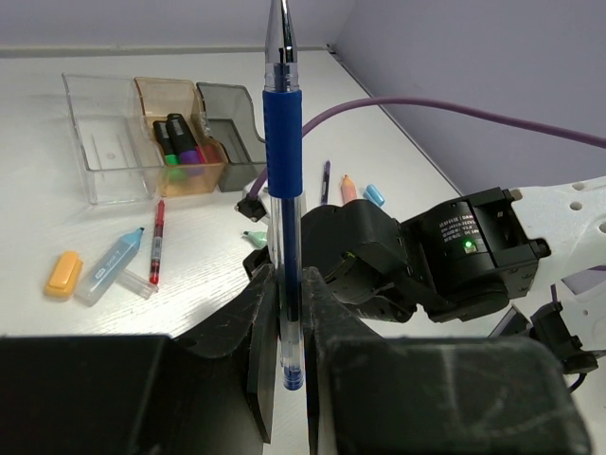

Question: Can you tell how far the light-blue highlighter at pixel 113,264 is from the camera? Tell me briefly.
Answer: About 392 millimeters from the camera.

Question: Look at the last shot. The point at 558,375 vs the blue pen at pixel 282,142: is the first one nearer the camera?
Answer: Yep.

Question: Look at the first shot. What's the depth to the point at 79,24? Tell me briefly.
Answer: I'd estimate 560 millimeters.

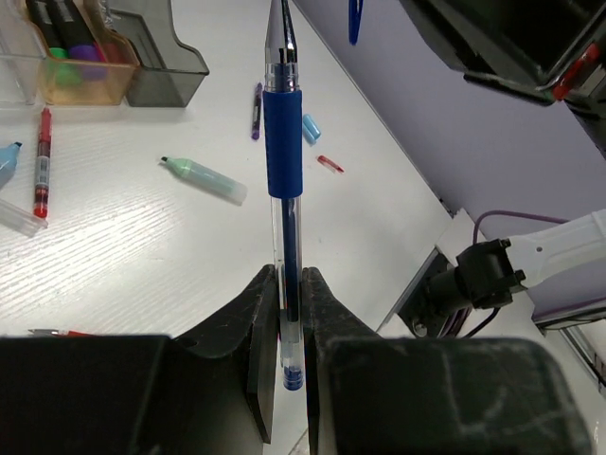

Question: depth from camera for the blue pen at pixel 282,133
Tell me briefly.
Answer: I'd say 96 millimeters.

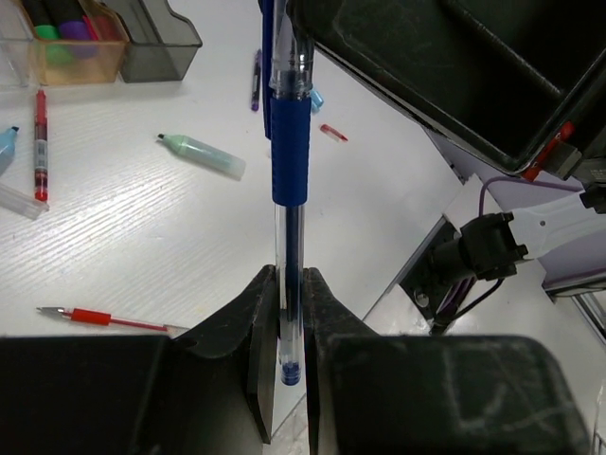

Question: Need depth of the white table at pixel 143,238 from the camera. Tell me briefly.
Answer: I'd say 362 millimeters.

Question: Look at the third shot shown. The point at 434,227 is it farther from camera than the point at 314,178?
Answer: Yep.

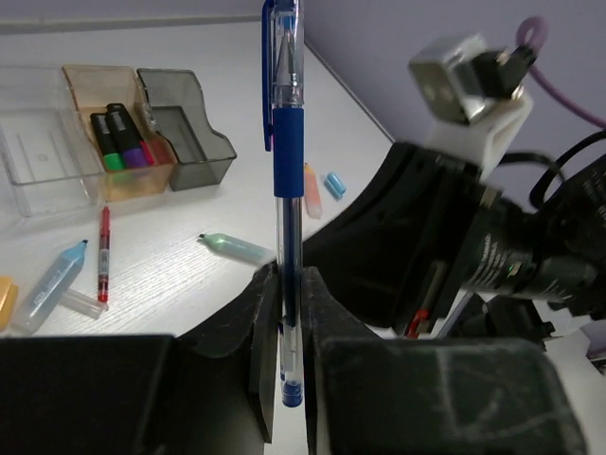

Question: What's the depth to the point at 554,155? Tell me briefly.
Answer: The camera is 672 millimeters from the point at 554,155.

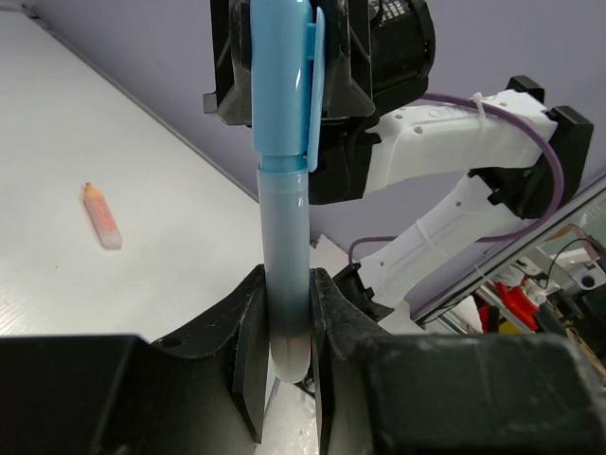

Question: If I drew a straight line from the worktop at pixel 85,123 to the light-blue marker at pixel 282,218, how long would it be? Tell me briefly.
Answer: roughly 599 millimeters

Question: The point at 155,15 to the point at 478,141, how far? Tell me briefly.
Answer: Estimated: 654 millimeters.

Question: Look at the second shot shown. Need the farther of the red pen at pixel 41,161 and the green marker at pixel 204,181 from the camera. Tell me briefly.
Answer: The green marker is more distant.

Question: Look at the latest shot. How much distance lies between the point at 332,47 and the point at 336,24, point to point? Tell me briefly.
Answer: Close to 6 millimeters.

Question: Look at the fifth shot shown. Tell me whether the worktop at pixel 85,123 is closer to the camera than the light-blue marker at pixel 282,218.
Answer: Nope.

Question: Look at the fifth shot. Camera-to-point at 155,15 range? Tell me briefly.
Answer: It's roughly 689 millimeters from the lens.

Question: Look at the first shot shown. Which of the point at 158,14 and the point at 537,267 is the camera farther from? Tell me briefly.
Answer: The point at 158,14 is more distant.

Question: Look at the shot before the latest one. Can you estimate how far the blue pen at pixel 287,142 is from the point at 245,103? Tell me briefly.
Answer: ~588 millimeters

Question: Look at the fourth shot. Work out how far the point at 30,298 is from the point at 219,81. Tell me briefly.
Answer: Straight line: 452 millimeters.

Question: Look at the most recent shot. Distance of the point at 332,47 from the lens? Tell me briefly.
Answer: About 98 millimeters from the camera.

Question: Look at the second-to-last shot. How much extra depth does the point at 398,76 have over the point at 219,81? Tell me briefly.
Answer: Looks like 154 millimeters.

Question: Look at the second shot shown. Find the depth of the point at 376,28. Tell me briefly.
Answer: 759 millimeters.

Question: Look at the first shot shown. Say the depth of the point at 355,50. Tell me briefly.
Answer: Roughly 925 millimeters.

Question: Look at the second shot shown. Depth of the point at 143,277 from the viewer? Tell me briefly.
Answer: Maybe 341 millimeters.

